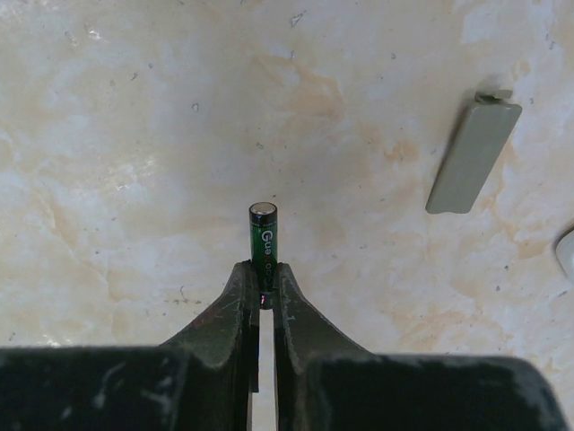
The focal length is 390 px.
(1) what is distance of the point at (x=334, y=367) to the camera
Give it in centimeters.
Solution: 3.3 centimeters
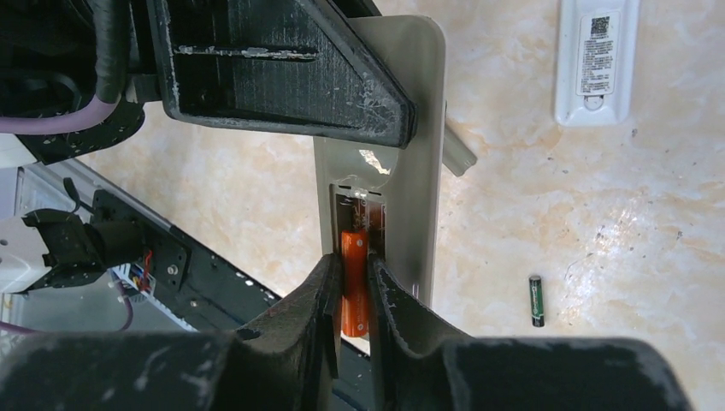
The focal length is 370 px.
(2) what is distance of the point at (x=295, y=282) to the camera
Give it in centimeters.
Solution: 43.1 centimeters
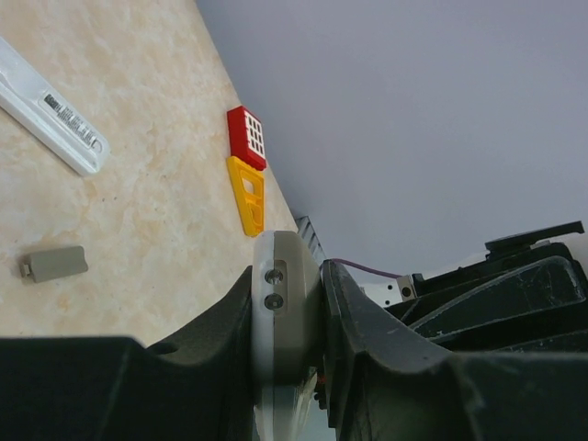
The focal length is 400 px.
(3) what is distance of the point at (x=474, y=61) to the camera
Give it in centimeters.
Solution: 68.6 centimeters
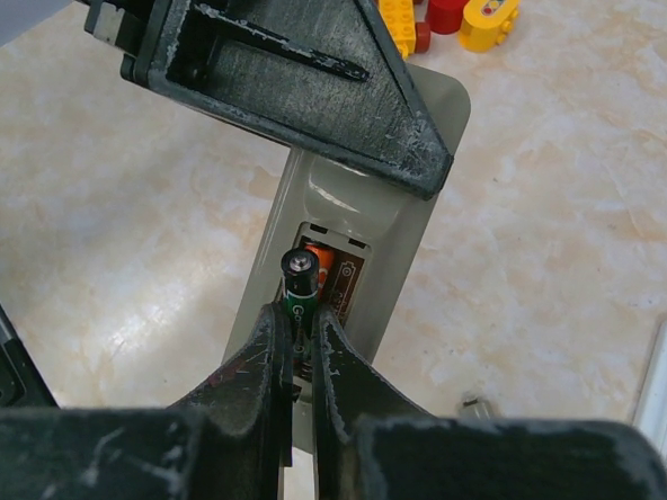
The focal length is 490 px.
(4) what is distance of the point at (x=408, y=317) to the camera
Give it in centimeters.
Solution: 38.9 centimeters
